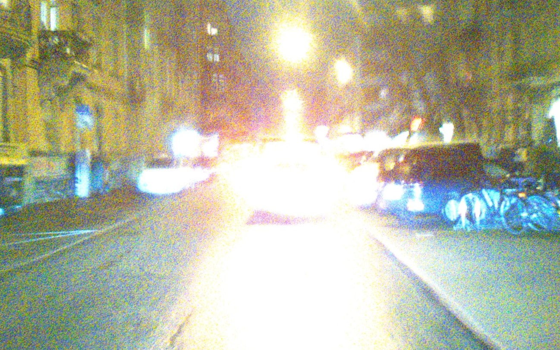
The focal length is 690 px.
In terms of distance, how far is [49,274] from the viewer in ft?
29.7

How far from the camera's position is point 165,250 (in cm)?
1138

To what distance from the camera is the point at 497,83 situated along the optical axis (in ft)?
130

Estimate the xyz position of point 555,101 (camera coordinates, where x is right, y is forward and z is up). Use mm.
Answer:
(12161, 30169, 3089)

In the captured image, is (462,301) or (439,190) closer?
(462,301)

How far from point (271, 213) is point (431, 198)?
3.72 m

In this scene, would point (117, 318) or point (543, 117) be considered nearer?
point (117, 318)

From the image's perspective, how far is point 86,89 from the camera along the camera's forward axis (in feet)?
81.0

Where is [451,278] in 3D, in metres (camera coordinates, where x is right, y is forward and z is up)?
(2.16, 8.70, -1.24)

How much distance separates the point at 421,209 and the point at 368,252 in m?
3.92

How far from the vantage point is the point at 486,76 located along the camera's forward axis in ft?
136

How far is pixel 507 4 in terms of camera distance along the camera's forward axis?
37.3 meters

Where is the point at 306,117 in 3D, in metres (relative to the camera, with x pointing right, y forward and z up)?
(1.93, 50.82, 3.99)

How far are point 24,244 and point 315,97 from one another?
39664mm

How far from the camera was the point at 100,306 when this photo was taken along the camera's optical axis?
280 inches

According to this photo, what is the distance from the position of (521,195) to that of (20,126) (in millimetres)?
14454

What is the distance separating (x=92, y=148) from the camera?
25151 millimetres

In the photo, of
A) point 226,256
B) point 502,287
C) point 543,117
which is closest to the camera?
point 502,287

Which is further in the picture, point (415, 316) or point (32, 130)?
point (32, 130)

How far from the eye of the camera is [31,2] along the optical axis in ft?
70.1

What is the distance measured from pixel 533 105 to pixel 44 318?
30762mm

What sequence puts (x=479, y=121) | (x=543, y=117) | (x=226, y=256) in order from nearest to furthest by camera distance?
(x=226, y=256) < (x=543, y=117) < (x=479, y=121)

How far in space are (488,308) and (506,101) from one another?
108ft
